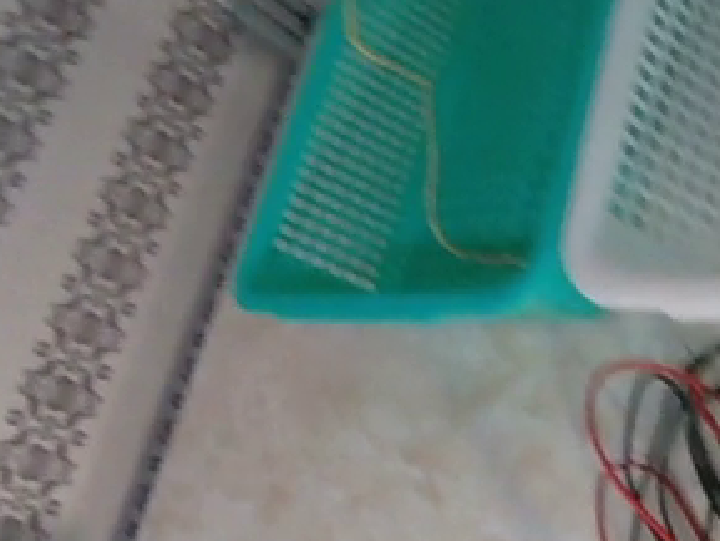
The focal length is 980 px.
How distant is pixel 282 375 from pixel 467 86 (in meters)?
0.26

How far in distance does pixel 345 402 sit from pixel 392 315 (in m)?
0.18

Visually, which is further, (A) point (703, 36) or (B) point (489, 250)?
(B) point (489, 250)

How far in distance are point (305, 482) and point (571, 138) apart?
12.79 inches

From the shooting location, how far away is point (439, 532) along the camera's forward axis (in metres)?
0.57

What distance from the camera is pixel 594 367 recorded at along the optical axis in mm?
534

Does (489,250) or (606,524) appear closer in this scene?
(606,524)

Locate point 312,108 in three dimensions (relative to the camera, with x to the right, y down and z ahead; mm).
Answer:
(-31, -110, 673)

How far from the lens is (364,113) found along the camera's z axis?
693 mm

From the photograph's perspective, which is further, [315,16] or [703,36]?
[315,16]

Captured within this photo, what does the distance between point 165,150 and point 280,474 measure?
0.36m

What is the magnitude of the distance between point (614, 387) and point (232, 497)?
0.33 m

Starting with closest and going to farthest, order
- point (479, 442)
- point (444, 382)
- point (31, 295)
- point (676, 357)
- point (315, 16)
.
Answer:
point (676, 357) → point (479, 442) → point (444, 382) → point (31, 295) → point (315, 16)

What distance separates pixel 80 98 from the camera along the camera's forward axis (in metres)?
0.87

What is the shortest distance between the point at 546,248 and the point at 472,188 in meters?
0.22

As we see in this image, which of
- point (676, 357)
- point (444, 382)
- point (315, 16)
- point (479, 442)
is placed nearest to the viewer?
point (676, 357)

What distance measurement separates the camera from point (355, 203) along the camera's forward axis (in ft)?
2.23

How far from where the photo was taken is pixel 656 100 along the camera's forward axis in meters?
0.47

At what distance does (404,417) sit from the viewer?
630 mm

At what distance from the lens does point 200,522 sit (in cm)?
74.5

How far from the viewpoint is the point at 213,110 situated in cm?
95.4

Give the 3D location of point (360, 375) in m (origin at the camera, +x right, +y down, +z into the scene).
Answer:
(0.001, 0.072, 0.679)

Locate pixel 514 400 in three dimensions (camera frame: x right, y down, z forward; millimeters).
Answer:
(91, 76, 568)
